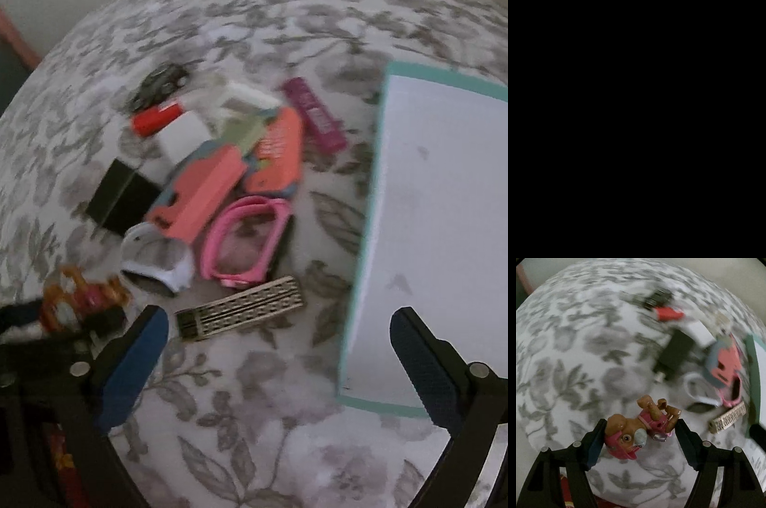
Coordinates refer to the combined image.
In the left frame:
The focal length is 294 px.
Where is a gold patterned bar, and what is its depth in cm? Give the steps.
Pixel: (243, 309)
Endpoints: (234, 294), (245, 326)
Apparent size = √((245 − 234)² + (326 − 294)²) = 34 px
Physical size ≈ 2.0 cm
Distance from the camera = focal length × physical size / apparent size = 294 × 2.0 / 34 = 17.3 cm
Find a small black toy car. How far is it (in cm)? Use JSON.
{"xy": [163, 80], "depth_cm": 25.1}
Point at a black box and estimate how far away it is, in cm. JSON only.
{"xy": [124, 195], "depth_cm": 19.1}
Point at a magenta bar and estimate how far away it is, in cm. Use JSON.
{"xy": [314, 114], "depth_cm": 20.7}
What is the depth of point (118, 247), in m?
0.214
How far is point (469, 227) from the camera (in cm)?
16.1
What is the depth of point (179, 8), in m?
0.359
